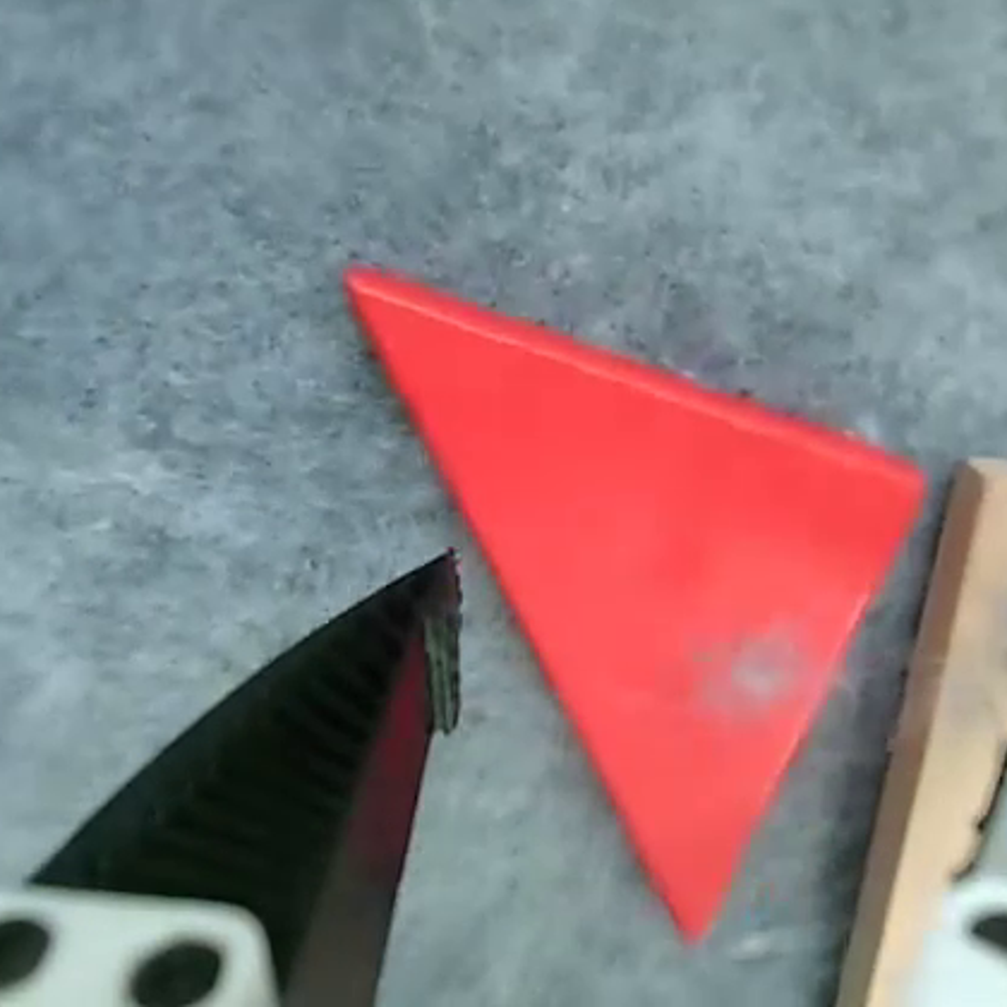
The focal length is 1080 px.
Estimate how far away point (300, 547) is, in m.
0.134
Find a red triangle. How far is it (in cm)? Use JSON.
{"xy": [689, 545], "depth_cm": 12.0}
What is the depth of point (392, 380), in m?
0.128
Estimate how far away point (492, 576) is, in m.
0.135
